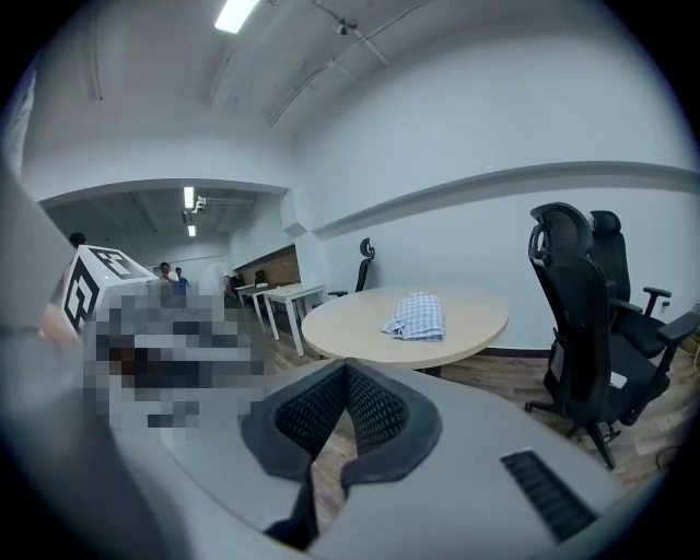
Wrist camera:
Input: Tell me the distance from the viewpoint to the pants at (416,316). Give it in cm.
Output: 50.6 centimeters
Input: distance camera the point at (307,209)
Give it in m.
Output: 2.180 meters
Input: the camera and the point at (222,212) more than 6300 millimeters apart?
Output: no
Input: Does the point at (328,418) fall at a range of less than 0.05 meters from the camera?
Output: no
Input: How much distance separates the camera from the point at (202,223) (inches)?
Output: 176.0 inches
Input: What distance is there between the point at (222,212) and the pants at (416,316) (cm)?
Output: 599.3 centimeters
